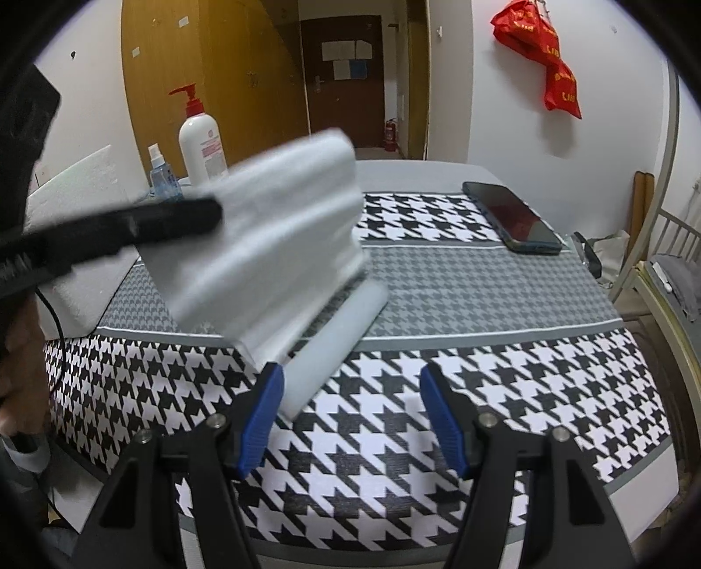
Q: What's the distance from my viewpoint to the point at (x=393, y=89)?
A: Roughly 272.5 centimetres
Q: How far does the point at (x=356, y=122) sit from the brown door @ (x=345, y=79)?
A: Roughly 66.1 centimetres
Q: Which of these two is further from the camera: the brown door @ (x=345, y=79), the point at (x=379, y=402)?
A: The brown door @ (x=345, y=79)
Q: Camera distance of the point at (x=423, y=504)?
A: Roughly 9.6 centimetres
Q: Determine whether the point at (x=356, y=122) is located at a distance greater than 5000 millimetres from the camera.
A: No
